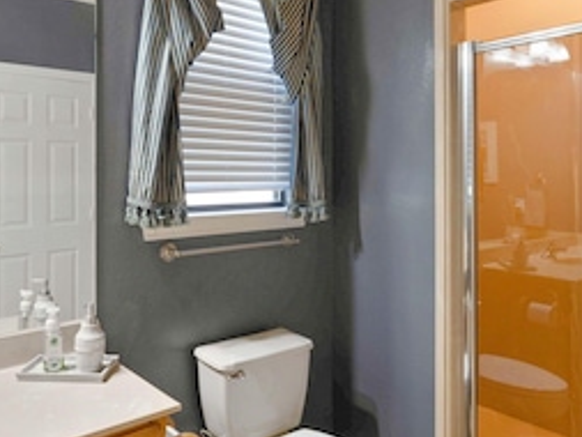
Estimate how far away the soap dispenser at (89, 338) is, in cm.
149.0
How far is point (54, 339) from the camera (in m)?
1.541
